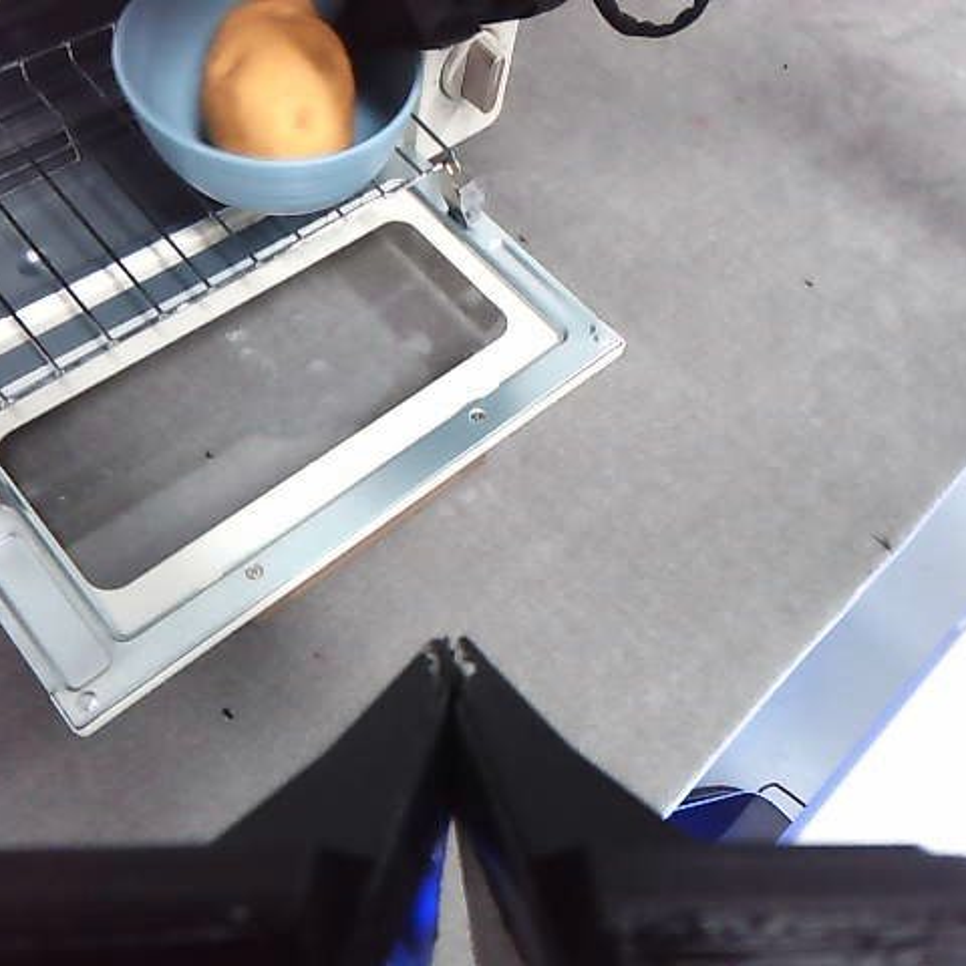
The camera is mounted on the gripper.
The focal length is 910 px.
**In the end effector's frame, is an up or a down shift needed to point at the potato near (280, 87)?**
up

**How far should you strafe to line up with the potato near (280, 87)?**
2.5 inches left

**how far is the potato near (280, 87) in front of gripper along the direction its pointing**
roughly 10.7 inches

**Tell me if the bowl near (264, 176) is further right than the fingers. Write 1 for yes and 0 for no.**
0

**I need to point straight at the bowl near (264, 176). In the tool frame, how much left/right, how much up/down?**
2.8 inches left, 2.3 inches up

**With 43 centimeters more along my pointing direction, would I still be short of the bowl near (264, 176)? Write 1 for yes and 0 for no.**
0

